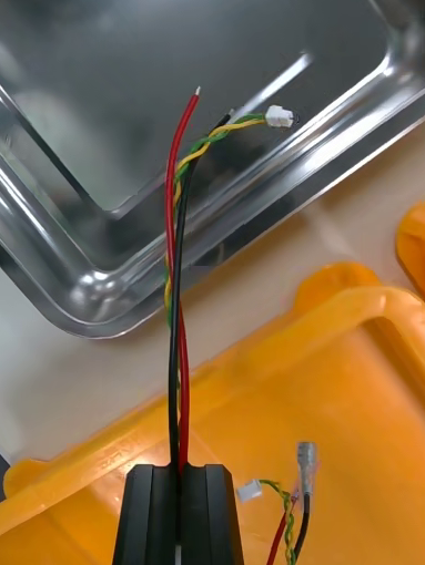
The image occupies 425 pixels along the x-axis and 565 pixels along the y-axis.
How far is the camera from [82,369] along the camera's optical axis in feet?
0.926

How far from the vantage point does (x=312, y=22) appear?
8.42 inches

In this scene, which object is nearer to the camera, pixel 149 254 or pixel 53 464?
pixel 149 254

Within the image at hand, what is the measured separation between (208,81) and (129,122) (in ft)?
0.155

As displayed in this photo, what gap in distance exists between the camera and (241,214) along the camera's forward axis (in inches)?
8.92

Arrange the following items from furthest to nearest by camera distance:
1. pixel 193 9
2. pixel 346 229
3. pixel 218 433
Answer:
pixel 218 433 > pixel 346 229 > pixel 193 9

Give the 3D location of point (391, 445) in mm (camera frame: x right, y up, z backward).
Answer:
(110, -101, -280)

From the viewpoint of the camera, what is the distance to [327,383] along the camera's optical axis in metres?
0.270

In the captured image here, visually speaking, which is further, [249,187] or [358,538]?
[358,538]

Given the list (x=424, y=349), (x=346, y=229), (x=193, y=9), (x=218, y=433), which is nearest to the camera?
(x=424, y=349)

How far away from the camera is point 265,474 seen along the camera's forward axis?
0.958ft

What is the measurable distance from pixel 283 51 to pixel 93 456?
22.8 centimetres

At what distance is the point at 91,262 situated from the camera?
258mm

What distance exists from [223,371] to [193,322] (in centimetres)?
6.8

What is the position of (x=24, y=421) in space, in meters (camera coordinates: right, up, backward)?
(-0.130, -0.097, -0.298)

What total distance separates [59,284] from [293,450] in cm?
17.9

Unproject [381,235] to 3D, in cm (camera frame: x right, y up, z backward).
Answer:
(9.1, 2.6, -24.4)

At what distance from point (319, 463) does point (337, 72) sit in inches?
9.10

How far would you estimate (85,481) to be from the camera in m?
0.229

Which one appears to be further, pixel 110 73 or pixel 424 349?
pixel 110 73

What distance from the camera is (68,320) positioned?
241 mm

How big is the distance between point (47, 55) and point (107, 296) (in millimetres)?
137

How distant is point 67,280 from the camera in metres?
0.251
